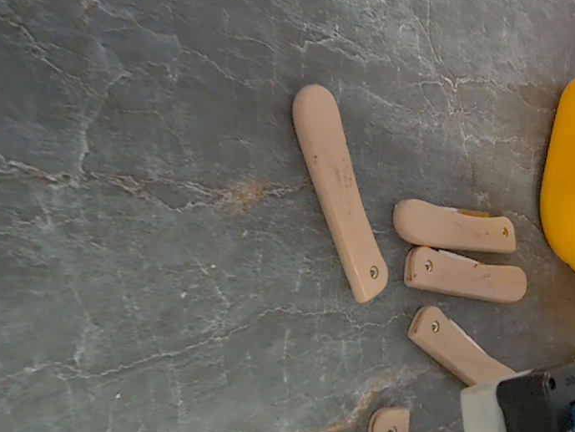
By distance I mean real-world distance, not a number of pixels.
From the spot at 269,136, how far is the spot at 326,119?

roughly 2.8 cm

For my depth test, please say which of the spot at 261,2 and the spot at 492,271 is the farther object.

the spot at 492,271

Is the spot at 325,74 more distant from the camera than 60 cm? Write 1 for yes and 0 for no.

0

